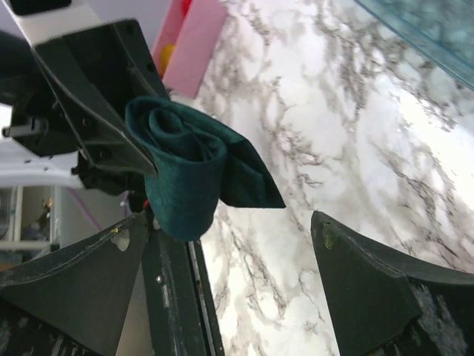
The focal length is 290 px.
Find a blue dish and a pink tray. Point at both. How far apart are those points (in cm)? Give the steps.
Blue dish: at (437, 26), depth ≈ 29.2 cm
Pink tray: at (193, 33), depth ≈ 48.1 cm
Difference across the image ≈ 29.0 cm
Depth difference = 48.1 - 29.2 = 18.9 cm
Distance = sqrt(difference across the image^2 + depth difference^2) = sqrt(29.0^2 + 18.9^2) = 34.6 cm
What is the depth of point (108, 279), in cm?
10.5
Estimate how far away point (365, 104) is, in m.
0.327
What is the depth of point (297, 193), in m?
0.364
